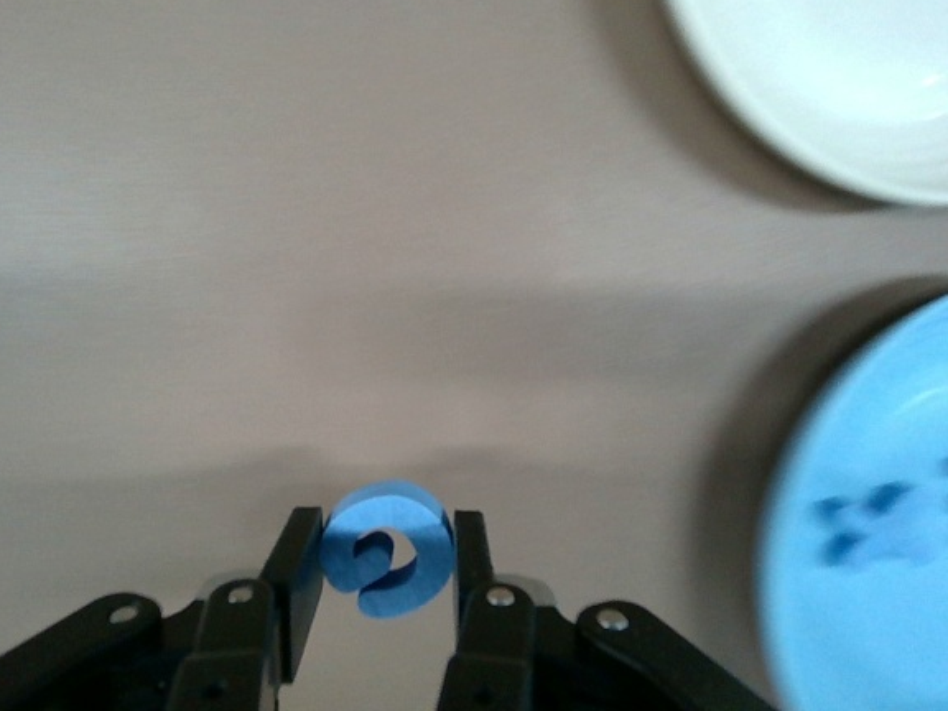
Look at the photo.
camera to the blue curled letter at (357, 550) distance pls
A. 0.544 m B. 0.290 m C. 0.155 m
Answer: C.
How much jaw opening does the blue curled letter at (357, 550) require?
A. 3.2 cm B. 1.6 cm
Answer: A.
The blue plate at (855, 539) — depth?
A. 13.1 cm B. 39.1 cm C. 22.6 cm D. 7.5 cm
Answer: C.
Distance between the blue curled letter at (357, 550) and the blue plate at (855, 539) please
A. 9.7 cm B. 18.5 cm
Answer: B.
